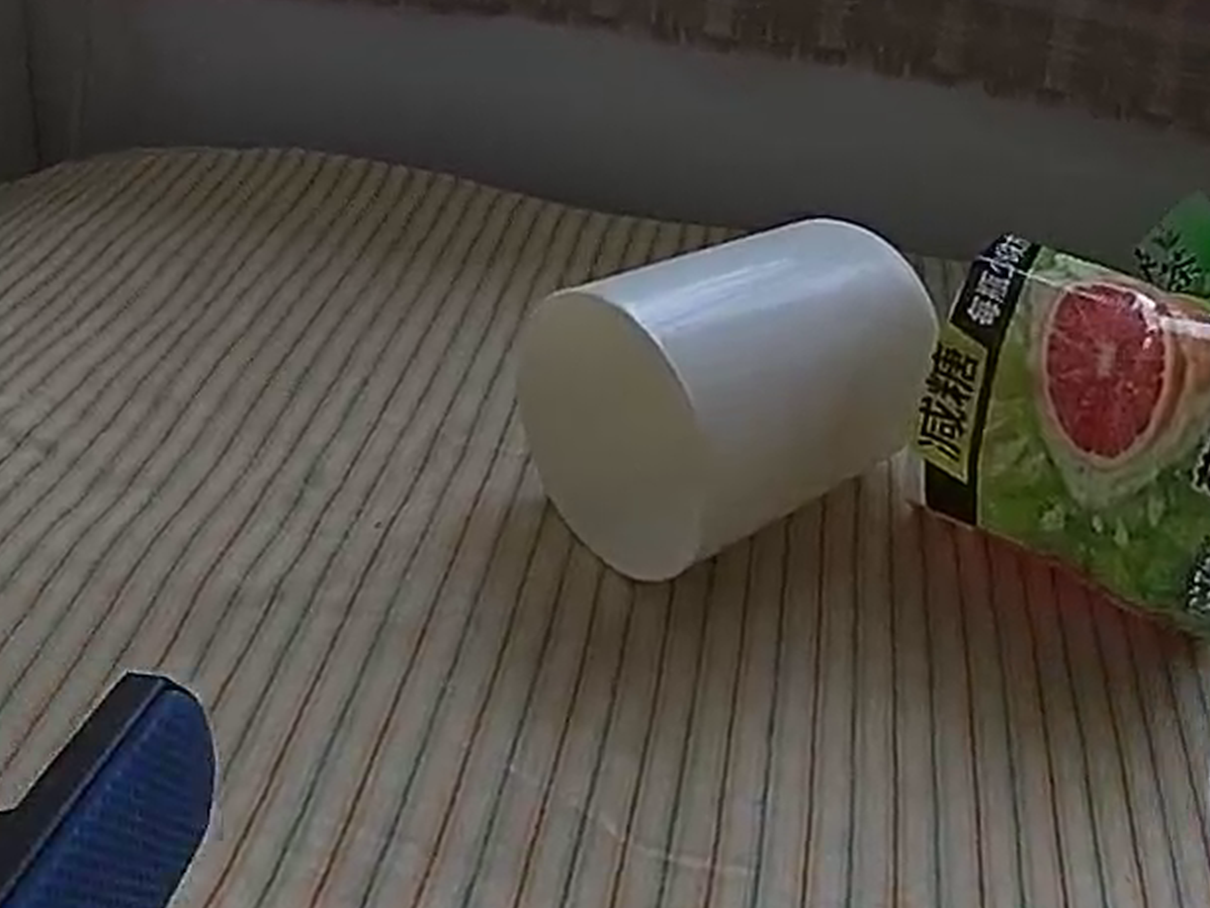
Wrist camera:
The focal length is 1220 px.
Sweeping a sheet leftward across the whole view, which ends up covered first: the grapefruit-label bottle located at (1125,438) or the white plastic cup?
the grapefruit-label bottle
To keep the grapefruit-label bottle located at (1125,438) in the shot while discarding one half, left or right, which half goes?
left
